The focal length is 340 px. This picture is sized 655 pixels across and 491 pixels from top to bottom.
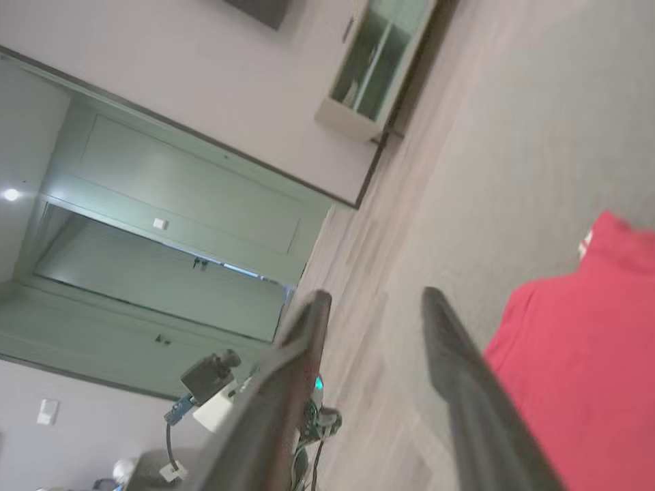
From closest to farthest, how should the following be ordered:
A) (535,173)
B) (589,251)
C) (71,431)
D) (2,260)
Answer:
1. (589,251)
2. (535,173)
3. (71,431)
4. (2,260)

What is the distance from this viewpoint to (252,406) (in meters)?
0.070

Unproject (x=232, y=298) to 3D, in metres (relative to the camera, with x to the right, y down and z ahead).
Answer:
(-0.828, 0.469, 3.038)

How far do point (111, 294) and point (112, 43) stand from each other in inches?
72.70

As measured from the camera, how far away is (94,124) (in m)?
2.765

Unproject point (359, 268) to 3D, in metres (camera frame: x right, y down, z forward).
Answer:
(0.172, 0.123, 1.777)

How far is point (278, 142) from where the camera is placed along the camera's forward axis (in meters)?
2.174

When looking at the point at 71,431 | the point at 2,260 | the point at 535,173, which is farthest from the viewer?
the point at 2,260

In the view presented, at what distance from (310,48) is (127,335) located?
2436 mm

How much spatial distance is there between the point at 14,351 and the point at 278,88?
2.219 metres

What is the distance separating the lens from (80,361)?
2.225 meters

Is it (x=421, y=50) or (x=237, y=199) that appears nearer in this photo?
(x=421, y=50)

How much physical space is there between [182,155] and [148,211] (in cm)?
51.5

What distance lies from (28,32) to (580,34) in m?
2.739

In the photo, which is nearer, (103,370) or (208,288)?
(103,370)

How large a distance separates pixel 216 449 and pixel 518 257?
0.279m

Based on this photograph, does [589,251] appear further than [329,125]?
No

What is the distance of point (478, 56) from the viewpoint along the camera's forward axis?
1.430 metres

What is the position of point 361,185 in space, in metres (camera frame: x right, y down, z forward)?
(0.228, -0.394, 2.237)

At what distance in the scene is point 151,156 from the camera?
2.819 m

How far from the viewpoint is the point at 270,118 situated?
2155 mm

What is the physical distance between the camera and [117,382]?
2.130m

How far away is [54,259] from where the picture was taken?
287.7cm
